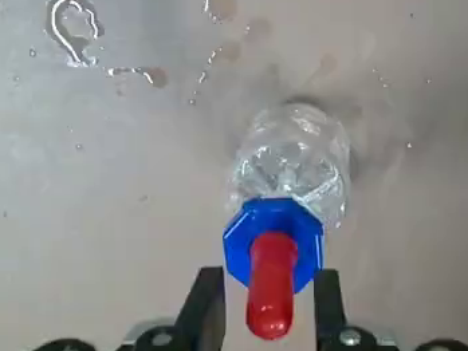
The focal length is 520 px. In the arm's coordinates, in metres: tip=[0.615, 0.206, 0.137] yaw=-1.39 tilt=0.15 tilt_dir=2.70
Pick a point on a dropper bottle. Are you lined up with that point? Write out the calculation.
Dropper bottle: at (286, 172)
Spot straight below the gripper: (270, 293)
Error right in the image ≈ -0.003 m
Error up in the image ≈ 0.013 m
Image right, in the arm's axes = (cos(yaw), sin(yaw)) = (cos(-1.39), sin(-1.39)) = (0.180, -0.984)
Image up, in the arm's axes = (-sin(yaw), cos(yaw)) = (0.984, 0.180)
Move = error right × image right + error up × image up = -0.003 × (0.180, -0.984) + 0.013 × (0.984, 0.180) = (0.012, 0.005) m
Target = tip + move = (0.615, 0.206) + (0.012, 0.005) = (0.627, 0.211) m
Distance to move = √(0.012² + 0.005²) = 0.013 m
Lined up (within 0.02 m)? 0.013 < 0.02, so yes
